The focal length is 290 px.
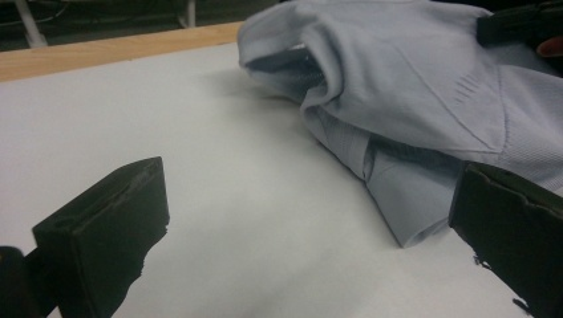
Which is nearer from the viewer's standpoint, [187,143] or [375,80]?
[375,80]

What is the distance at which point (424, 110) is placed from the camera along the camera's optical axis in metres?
0.201

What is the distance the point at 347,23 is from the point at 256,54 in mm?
85

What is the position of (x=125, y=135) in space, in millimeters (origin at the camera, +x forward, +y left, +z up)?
(255, 139, 21)

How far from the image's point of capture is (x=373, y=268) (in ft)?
0.698

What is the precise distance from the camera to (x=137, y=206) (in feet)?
0.233

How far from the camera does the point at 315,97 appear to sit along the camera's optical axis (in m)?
0.243

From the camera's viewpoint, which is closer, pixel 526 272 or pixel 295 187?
pixel 526 272

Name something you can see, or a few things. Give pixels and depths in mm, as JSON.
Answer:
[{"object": "garment", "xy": [413, 100], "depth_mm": 206}]

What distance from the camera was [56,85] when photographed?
0.929 feet

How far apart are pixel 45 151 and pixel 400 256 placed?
0.959ft

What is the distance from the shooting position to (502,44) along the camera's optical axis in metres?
0.258

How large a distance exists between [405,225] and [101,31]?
6.036 ft

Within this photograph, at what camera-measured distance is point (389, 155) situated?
239 millimetres

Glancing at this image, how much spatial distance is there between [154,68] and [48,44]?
1.473 meters

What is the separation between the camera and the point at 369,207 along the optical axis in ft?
0.828

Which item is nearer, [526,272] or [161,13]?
[526,272]

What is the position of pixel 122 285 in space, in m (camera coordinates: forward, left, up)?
(0.066, 0.037, -0.029)
